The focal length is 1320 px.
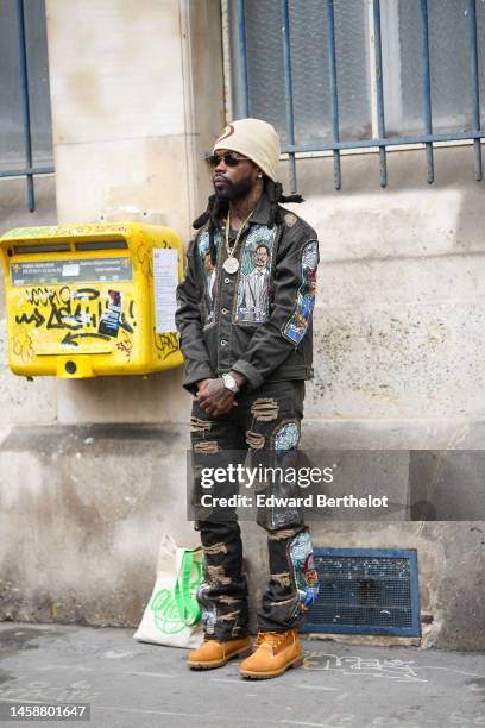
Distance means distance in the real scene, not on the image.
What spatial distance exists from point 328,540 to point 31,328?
1.64m

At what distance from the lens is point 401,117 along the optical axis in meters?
6.04

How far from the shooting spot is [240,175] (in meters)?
5.43

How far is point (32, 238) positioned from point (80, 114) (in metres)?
0.76

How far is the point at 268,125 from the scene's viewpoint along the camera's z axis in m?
5.50

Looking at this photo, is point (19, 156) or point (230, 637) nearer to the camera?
point (230, 637)

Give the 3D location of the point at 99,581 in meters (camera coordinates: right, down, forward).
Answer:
(-0.68, 1.03, 6.26)

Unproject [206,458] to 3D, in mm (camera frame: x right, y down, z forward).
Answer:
(-152, 396, 5543)

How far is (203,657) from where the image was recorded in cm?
550

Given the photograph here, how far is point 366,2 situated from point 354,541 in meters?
2.45

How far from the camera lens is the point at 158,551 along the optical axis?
615cm

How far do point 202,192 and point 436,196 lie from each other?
1093 millimetres

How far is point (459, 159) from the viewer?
5875mm

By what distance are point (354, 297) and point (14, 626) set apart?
2260 millimetres

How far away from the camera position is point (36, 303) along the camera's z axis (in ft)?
19.5

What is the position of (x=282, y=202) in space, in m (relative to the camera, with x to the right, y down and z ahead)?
(0.17, -0.67, 5.53)

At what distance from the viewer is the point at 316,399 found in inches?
236

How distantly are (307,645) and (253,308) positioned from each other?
1561mm

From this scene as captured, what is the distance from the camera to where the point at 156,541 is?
20.2 feet
